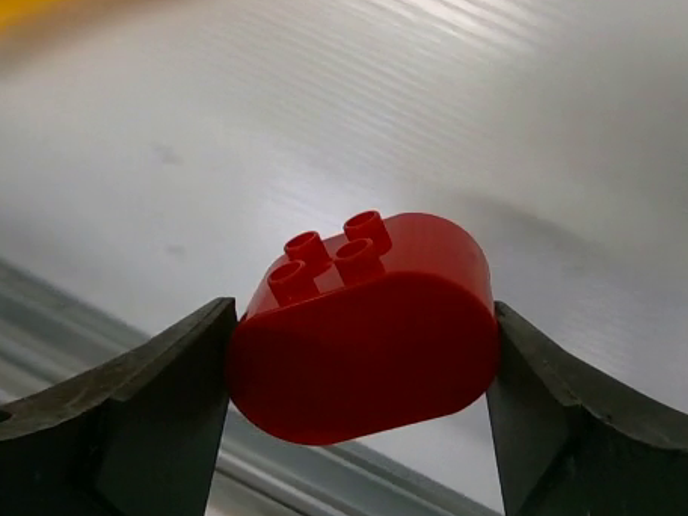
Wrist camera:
round-topped red lego in view: Yes
relative depth the point at (x=596, y=61) wrt the point at (x=88, y=388): 9.0 centimetres
